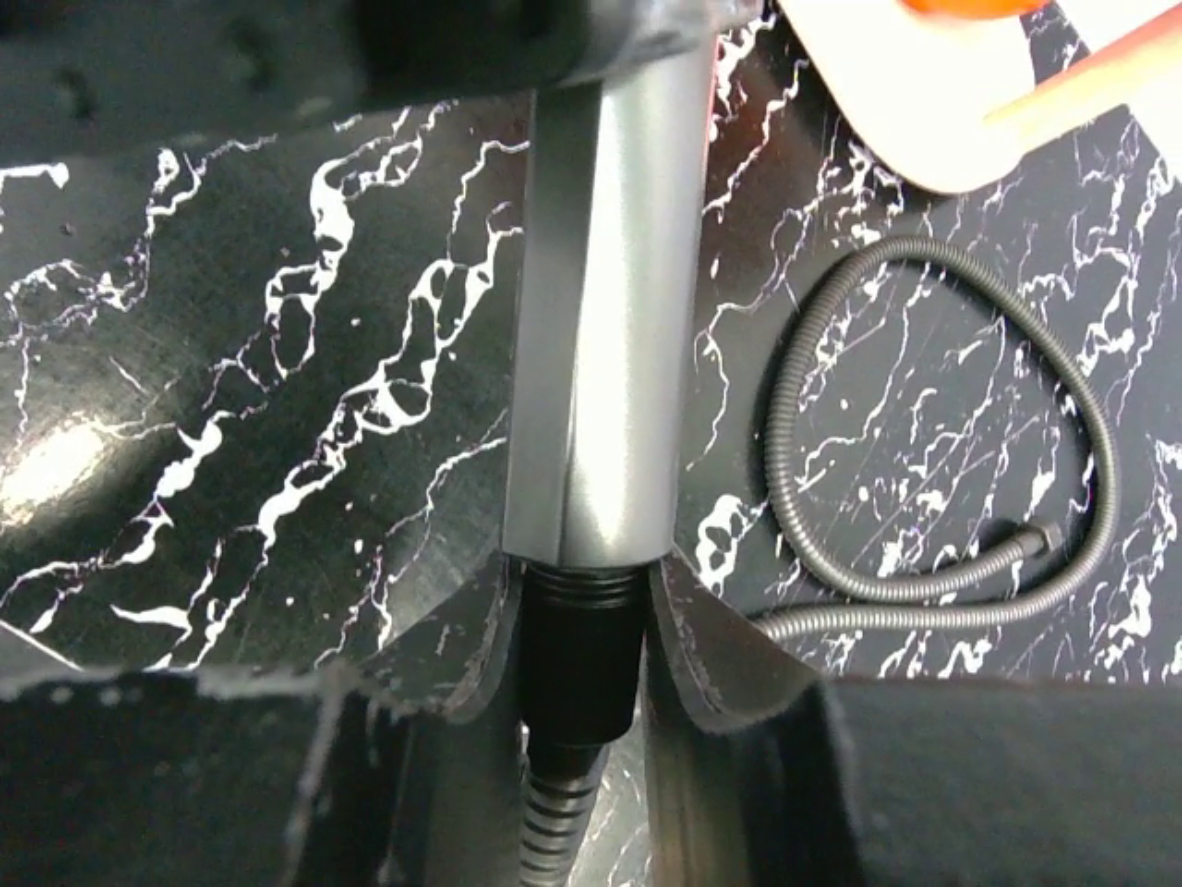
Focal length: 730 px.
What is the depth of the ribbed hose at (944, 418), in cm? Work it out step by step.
Actual size ~ 22.5 cm
Edge pixels: (934, 629), (953, 247)
Size in pixels = sqrt((953 - 934)**2 + (629 - 247)**2) = 382 px
Distance = focal length * actual size / size in pixels = 730 * 22.5 / 382 = 43.0 cm
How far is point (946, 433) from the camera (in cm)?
42.0
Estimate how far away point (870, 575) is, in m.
0.38
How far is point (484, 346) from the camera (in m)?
0.30
